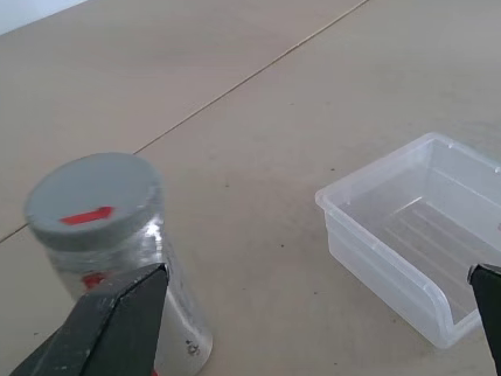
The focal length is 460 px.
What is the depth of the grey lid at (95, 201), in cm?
15.9
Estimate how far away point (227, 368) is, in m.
0.231
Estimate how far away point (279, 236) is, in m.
0.291
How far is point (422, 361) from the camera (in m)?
0.222
